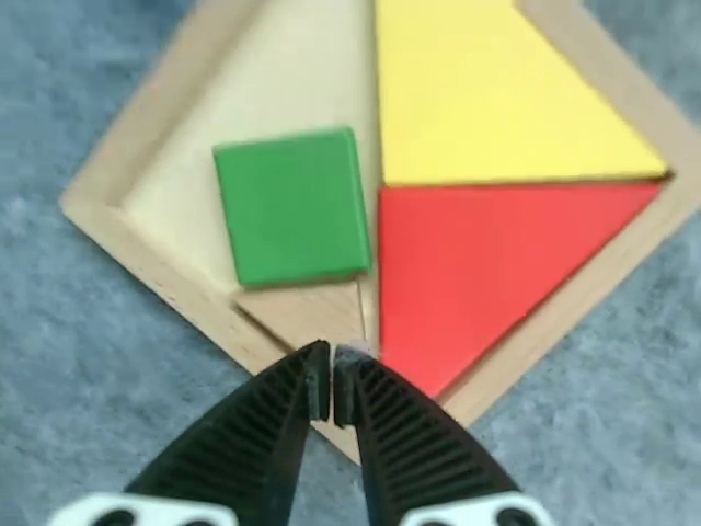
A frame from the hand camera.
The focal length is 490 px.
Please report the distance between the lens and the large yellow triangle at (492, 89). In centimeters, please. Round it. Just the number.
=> 12
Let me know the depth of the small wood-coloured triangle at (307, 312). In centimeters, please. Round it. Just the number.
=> 14
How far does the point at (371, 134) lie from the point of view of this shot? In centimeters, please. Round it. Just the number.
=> 13
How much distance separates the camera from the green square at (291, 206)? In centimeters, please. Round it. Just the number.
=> 12
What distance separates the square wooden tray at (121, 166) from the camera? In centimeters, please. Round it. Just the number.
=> 13
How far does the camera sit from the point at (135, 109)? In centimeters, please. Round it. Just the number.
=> 12
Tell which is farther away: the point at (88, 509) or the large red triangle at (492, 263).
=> large red triangle at (492, 263)
